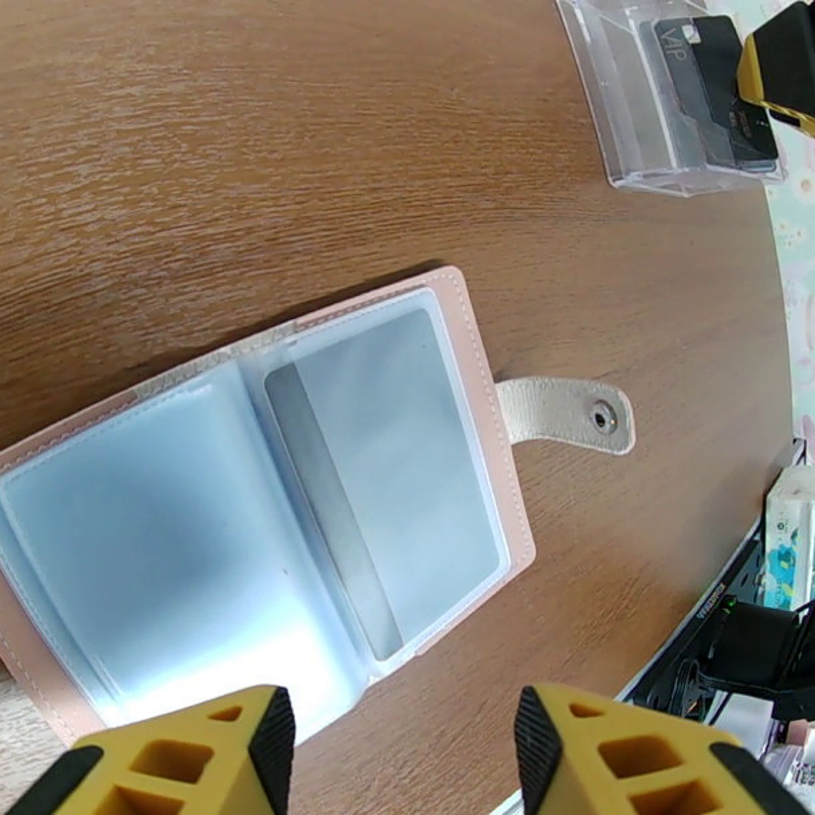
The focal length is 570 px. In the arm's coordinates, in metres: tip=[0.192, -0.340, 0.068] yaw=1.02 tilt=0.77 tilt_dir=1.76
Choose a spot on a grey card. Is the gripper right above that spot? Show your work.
Grey card: at (385, 469)
Spot straight below the gripper: (293, 617)
Error right in the image ≈ 0.028 m
Error up in the image ≈ 0.037 m
Image right, in the arm's axes = (cos(yaw), sin(yaw)) = (cos(1.02), sin(1.02)) = (0.523, 0.852)
Image up, in the arm's axes = (-sin(yaw), cos(yaw)) = (-0.852, 0.523)
Move = error right × image right + error up × image up = 0.028 × (0.523, 0.852) + 0.037 × (-0.852, 0.523) = (-0.017, 0.043) m
Goal = tip + move = (0.192, -0.340) + (-0.017, 0.043) = (0.175, -0.297) m
Distance to move = √((-0.017)² + 0.043²) = 0.046 m
Lined up (within 0.02 m)? 0.046 ≥ 0.02, so no
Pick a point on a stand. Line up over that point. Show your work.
Stand: at (633, 93)
Spot straight below the gripper: (293, 617)
Error right in the image ≈ 0.171 m
Error up in the image ≈ 0.220 m
Image right, in the arm's axes = (cos(yaw), sin(yaw)) = (cos(1.02), sin(1.02)) = (0.523, 0.852)
Image up, in the arm's axes = (-sin(yaw), cos(yaw)) = (-0.852, 0.523)
Move = error right × image right + error up × image up = 0.171 × (0.523, 0.852) + 0.220 × (-0.852, 0.523) = (-0.098, 0.261) m
Goal = tip + move = (0.192, -0.340) + (-0.098, 0.261) = (0.094, -0.079) m
Distance to move = √((-0.098)² + 0.261²) = 0.279 m
Lined up before moving (within 0.02 m)? 0.279 ≥ 0.02, so no
